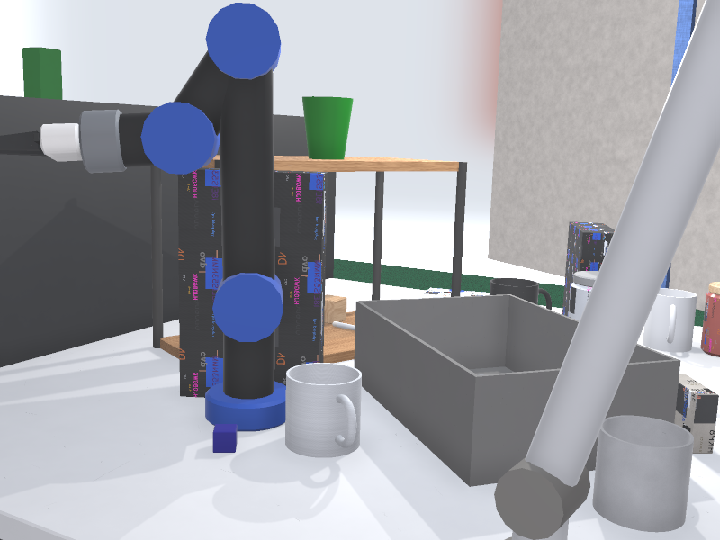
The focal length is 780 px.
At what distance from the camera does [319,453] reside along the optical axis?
0.878 meters

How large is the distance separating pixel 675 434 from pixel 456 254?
25.15 inches

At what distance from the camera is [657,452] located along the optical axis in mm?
720

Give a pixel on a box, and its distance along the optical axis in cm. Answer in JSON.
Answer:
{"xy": [697, 412], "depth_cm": 91.4}

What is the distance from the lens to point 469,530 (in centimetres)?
72.5

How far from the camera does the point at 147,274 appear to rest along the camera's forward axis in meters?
1.423

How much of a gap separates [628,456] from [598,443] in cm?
4.1

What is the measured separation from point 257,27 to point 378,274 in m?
0.760

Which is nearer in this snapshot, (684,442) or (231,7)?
(684,442)

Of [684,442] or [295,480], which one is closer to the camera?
[684,442]

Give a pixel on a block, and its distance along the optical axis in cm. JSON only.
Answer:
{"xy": [225, 438], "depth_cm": 88.1}

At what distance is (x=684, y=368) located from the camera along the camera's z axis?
50.34 inches

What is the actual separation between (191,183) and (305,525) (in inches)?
19.23

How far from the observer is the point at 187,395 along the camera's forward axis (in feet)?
3.503

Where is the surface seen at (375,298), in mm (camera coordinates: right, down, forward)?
(32, 57, 1572)

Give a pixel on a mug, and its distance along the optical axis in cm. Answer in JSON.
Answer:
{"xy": [643, 472], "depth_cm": 72.6}

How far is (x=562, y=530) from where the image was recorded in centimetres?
59.7

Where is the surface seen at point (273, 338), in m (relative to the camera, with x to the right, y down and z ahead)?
(-0.109, 0.086, 0.974)

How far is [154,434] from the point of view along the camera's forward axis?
0.933m
